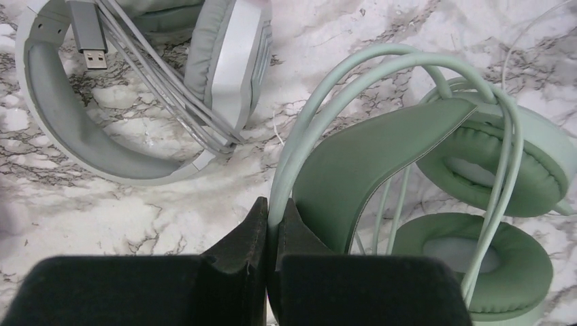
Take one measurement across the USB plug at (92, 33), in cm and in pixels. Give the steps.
Actual size ≈ 1.7 cm
Endpoints: (75, 37), (102, 31)
Size in the image = sqrt((102 - 75)^2 + (37 - 31)^2) = 28 px
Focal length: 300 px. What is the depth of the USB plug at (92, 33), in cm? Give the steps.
Distance = focal length * actual size / size in the image = 300 * 1.7 / 28 = 18.2 cm
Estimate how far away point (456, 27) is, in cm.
33.0
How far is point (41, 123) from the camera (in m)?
0.234
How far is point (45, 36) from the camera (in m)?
0.231
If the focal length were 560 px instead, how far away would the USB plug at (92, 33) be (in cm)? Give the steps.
Distance = focal length * actual size / size in the image = 560 * 1.7 / 28 = 34.0 cm
